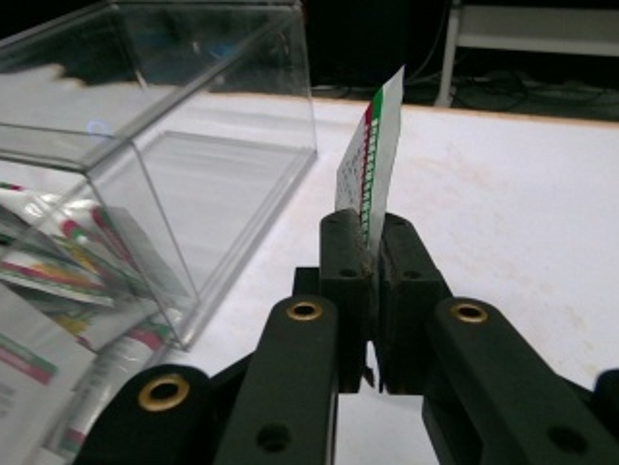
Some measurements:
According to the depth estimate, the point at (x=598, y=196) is 10.7 inches from the camera.
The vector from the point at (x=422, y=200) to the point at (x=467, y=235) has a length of 1.7 inches.
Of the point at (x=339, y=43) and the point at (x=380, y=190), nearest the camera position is the point at (x=380, y=190).
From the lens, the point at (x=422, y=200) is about 11.2 inches away.
